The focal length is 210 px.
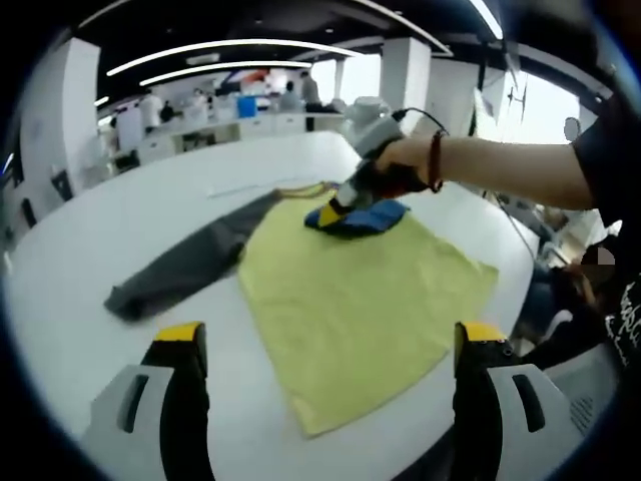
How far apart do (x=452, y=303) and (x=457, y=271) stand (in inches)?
2.79

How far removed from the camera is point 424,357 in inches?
7.23

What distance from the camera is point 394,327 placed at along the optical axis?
8.50 inches

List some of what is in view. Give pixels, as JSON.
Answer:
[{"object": "white table", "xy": [90, 230]}]

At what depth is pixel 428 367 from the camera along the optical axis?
0.174m

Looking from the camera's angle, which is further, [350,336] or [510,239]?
[510,239]

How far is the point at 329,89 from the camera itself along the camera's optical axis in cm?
489.8

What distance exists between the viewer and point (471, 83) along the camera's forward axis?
2.840 m

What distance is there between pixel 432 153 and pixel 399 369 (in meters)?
0.226

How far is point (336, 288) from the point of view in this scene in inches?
10.20

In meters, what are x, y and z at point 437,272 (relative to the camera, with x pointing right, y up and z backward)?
(0.165, -0.055, -0.289)

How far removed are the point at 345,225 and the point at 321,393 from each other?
10.46 inches

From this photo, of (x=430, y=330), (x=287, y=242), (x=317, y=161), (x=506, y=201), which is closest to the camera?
(x=430, y=330)

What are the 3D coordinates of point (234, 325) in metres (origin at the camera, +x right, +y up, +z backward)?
(-0.103, -0.099, -0.205)

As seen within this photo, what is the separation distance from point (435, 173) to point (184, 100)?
6362 millimetres

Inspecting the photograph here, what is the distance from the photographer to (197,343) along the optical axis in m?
0.074

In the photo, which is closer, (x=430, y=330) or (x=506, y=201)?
(x=430, y=330)

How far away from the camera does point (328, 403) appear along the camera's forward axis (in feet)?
0.481
